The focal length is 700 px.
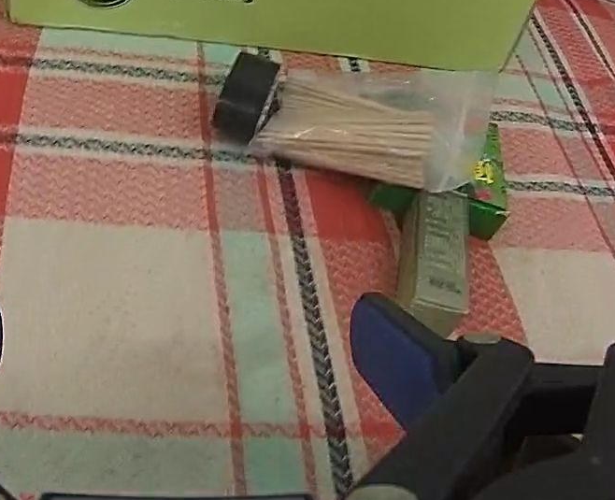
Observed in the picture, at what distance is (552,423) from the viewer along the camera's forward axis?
3.87 inches

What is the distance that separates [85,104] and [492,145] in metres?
0.190

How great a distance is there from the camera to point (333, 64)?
0.357 metres

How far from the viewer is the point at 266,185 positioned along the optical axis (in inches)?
11.39

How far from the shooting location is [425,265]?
0.839 feet

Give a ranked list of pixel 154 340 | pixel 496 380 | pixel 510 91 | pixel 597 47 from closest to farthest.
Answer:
1. pixel 496 380
2. pixel 154 340
3. pixel 510 91
4. pixel 597 47

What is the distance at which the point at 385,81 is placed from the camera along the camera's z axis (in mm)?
302

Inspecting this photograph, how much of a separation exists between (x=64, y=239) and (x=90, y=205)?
20 millimetres

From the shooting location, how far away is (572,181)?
0.359 metres

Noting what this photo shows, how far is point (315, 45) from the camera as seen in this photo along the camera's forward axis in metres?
0.352

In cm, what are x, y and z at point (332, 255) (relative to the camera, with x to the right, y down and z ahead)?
(1.0, 0.2, 27.6)

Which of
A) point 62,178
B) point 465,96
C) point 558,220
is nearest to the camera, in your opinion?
point 62,178

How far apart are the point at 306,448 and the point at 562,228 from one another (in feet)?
0.598

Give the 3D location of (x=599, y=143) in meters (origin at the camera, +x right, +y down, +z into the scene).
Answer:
(0.178, -0.057, 0.391)

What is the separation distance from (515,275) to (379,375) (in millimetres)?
184

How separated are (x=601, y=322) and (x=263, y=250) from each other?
0.526 ft

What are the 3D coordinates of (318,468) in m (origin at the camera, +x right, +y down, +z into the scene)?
(0.005, 0.071, 0.219)

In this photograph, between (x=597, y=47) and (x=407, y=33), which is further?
(x=597, y=47)

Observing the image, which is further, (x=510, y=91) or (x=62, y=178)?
(x=510, y=91)

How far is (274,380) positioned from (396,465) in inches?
6.37

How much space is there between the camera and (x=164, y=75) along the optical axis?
31.2cm

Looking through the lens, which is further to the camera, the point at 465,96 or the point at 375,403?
the point at 465,96

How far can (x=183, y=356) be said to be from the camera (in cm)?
23.0
